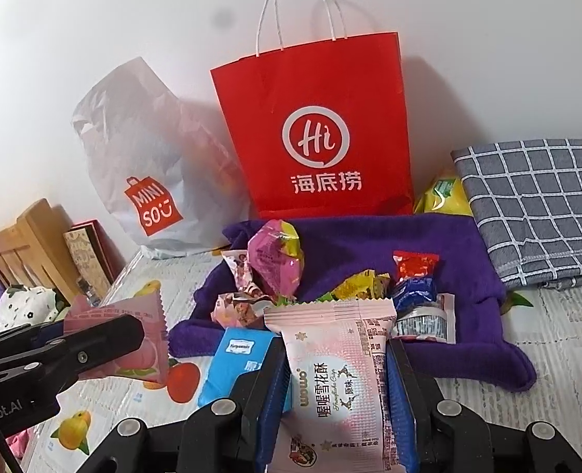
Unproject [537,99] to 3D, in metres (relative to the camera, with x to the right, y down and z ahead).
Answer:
(0.374, -0.231, 0.361)

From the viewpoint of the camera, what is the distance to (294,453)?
0.295 ft

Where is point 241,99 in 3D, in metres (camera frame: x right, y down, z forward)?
(-0.066, -0.171, 0.373)

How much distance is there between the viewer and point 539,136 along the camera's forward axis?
1.281ft

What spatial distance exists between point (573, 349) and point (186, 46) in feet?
2.276

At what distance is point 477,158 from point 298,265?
295mm

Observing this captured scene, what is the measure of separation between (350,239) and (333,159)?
0.113 meters

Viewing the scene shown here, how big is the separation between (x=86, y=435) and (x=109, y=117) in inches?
15.70

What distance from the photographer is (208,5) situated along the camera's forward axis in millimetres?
415

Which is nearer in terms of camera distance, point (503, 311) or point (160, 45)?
point (503, 311)

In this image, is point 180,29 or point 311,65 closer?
point 311,65

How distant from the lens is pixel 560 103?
345 millimetres

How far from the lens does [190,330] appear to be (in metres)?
0.333

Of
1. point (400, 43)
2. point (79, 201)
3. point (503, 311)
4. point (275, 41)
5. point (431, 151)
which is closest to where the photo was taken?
point (503, 311)

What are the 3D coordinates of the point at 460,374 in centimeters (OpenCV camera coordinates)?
(15.1, 12.4, 23.9)

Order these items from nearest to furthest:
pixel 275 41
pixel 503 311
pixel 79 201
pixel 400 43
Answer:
pixel 503 311 < pixel 400 43 < pixel 275 41 < pixel 79 201

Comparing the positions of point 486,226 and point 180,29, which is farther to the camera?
point 180,29

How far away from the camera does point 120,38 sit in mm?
471

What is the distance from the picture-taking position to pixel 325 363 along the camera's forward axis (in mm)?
100

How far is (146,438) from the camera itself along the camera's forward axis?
0.065 meters

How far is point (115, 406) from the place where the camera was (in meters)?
0.308

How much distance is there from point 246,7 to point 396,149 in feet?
1.086

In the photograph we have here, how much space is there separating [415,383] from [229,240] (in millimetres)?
423
